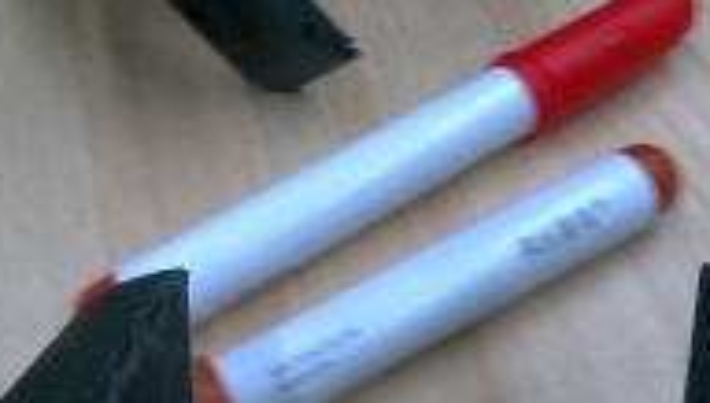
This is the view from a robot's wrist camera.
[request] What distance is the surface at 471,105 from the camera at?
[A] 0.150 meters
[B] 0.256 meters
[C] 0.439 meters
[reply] [A] 0.150 meters
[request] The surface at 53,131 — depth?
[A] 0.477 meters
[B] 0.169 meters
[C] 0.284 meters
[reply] [B] 0.169 meters
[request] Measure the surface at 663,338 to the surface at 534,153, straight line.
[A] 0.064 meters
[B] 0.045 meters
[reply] [B] 0.045 meters
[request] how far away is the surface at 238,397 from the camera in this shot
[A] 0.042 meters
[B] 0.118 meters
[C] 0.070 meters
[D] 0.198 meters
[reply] [B] 0.118 meters
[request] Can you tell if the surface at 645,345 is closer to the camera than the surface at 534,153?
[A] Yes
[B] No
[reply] [A] Yes
